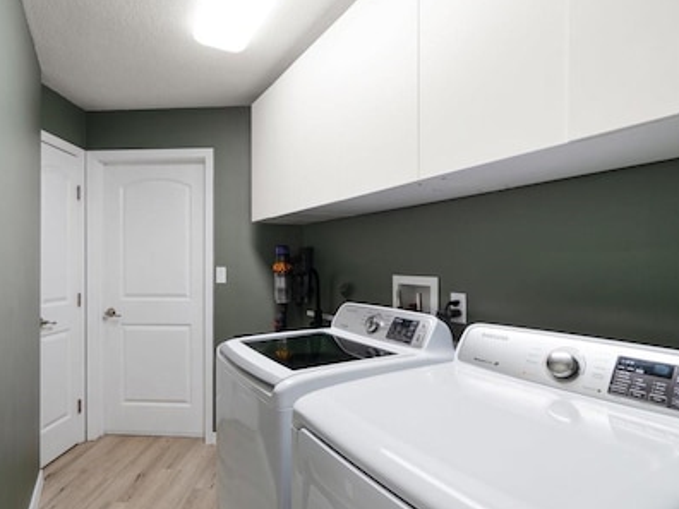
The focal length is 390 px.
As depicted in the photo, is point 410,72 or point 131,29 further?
point 131,29

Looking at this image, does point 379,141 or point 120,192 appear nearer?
point 379,141

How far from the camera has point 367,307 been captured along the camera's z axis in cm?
168

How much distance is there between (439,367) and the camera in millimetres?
1138

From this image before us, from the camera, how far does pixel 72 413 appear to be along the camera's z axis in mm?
2503

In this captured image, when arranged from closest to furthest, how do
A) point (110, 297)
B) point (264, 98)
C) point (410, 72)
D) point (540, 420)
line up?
1. point (540, 420)
2. point (410, 72)
3. point (264, 98)
4. point (110, 297)

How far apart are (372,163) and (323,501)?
0.98m

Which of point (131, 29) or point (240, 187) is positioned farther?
point (240, 187)

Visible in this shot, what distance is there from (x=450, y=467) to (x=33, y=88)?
245cm

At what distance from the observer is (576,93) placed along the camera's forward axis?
2.64ft

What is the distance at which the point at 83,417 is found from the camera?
258 cm

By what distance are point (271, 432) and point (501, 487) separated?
626 millimetres

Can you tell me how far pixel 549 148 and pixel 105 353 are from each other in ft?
9.80

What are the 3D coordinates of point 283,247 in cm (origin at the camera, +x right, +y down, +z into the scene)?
(-39, -4, 256)

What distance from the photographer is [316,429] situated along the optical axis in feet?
2.61

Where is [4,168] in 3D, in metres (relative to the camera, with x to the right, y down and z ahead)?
(-1.29, -0.33, 1.36)

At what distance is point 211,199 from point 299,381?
2.03 meters

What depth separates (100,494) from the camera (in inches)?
80.1

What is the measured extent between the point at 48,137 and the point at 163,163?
0.73 m

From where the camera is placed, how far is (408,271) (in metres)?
1.82

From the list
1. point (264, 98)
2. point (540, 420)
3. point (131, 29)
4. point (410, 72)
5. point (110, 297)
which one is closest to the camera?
point (540, 420)

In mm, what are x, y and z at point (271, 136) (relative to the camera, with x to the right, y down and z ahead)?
(-382, -629, 2082)

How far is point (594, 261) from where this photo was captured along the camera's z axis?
3.99 feet
